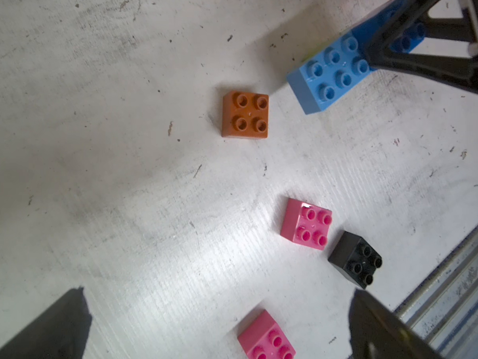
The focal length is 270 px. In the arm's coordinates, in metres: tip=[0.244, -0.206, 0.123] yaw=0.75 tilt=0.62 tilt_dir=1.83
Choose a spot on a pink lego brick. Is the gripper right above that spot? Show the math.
Pink lego brick: at (268, 349)
Going straight down, the gripper lands at: (171, 234)
Offset right in the picture ≈ 0.072 m
Offset up in the picture ≈ -0.082 m
Picture right, in the arm's axes = (cos(yaw), sin(yaw)) = (cos(0.75), sin(0.75)) = (0.732, 0.682)
Picture up, in the arm's axes = (-sin(yaw), cos(yaw)) = (-0.682, 0.732)
Move = offset right × picture right + offset up × picture up = 0.072 × (0.732, 0.682) + (-0.082) × (-0.682, 0.732) = (0.109, -0.011) m
Target = tip + move = (0.244, -0.206) + (0.109, -0.011) = (0.353, -0.217) m
Distance to move = √(0.109² + (-0.011)²) = 0.110 m
Lined up (within 0.02 m)? 0.110 ≥ 0.02, so no
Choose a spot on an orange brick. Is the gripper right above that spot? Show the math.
Orange brick: at (244, 106)
Going straight down, the gripper lands at: (171, 234)
Offset right in the picture ≈ 0.049 m
Offset up in the picture ≈ 0.089 m
Picture right, in the arm's axes = (cos(yaw), sin(yaw)) = (cos(0.75), sin(0.75)) = (0.732, 0.682)
Picture up, in the arm's axes = (-sin(yaw), cos(yaw)) = (-0.682, 0.732)
Move = offset right × picture right + offset up × picture up = 0.049 × (0.732, 0.682) + 0.089 × (-0.682, 0.732) = (-0.025, 0.099) m
Target = tip + move = (0.244, -0.206) + (-0.025, 0.099) = (0.219, -0.107) m
Distance to move = √((-0.025)² + 0.099²) = 0.102 m
Lined up (within 0.02 m)? 0.102 ≥ 0.02, so no
